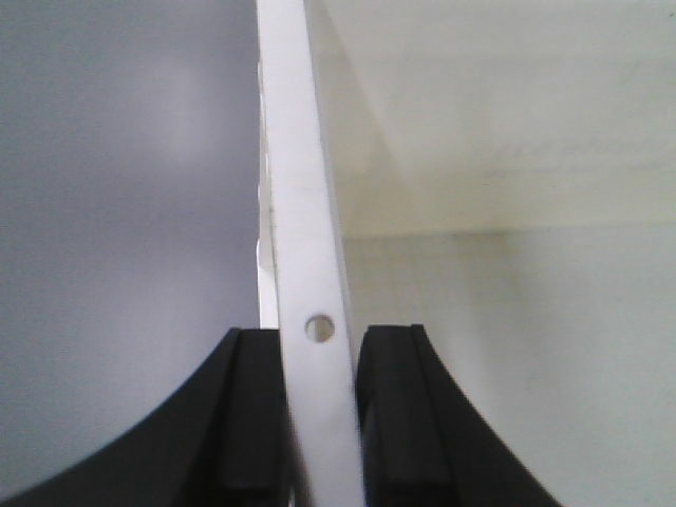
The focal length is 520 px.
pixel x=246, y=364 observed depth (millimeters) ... 98
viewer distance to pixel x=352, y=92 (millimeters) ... 245
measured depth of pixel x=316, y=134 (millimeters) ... 127
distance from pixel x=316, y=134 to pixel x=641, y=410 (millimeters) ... 322
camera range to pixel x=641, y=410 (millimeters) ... 335
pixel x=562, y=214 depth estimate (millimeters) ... 375
